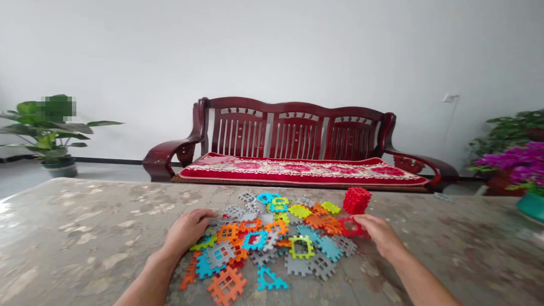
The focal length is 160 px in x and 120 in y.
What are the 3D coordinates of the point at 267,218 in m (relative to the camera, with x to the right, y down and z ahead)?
(-0.011, 0.235, 0.431)

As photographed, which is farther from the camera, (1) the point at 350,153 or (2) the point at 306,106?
(1) the point at 350,153

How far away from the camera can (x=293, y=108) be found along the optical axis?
1.309 metres

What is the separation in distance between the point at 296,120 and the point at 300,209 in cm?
106.8

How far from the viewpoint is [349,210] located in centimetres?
50.6

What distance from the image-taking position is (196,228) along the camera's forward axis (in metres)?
0.359

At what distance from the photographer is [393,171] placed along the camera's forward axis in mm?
1215

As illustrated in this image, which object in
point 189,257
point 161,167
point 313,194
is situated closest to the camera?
point 189,257

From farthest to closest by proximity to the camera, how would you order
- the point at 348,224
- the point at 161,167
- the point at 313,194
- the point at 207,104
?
the point at 207,104
the point at 161,167
the point at 313,194
the point at 348,224

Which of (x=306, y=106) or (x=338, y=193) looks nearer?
(x=338, y=193)

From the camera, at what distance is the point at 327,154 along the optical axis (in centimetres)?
141.3

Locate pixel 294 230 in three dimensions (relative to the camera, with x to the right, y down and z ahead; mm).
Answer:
(56, 255, 398)

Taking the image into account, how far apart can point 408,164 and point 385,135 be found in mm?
395

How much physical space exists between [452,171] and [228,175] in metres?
1.419

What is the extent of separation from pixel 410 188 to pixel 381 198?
1.968 feet

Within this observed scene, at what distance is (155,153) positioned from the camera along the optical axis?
2.772 ft

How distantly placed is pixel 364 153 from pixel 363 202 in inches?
45.40

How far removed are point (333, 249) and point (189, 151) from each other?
1.088 m

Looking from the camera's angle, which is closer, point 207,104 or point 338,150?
point 207,104

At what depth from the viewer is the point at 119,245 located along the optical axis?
35.6 cm

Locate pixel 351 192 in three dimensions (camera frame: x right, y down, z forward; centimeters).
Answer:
(24.9, 16.4, 49.0)

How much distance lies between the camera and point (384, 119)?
1.385 meters

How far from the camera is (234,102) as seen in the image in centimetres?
126.5
